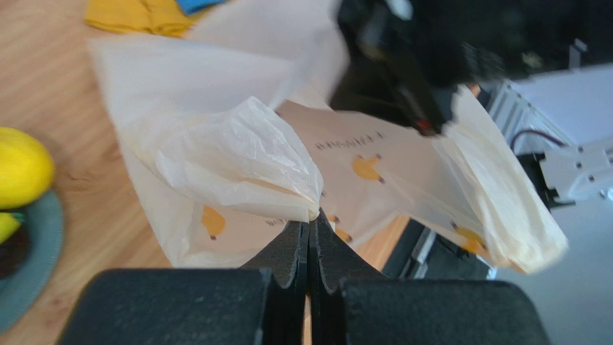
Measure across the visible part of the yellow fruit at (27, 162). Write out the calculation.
Real span ≈ 6.5 cm
Edges: (27, 134), (27, 204)
Apparent span = 204 - 134 = 70 px
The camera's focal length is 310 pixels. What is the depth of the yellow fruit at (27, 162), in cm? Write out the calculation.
Depth = focal length × real span / apparent span = 310 × 6.5 / 70 = 28.8 cm
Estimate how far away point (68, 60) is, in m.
0.383
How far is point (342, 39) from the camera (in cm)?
15.8
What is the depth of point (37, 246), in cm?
30.1
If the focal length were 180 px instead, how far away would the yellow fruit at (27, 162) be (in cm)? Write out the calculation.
Depth = focal length × real span / apparent span = 180 × 6.5 / 70 = 16.7 cm
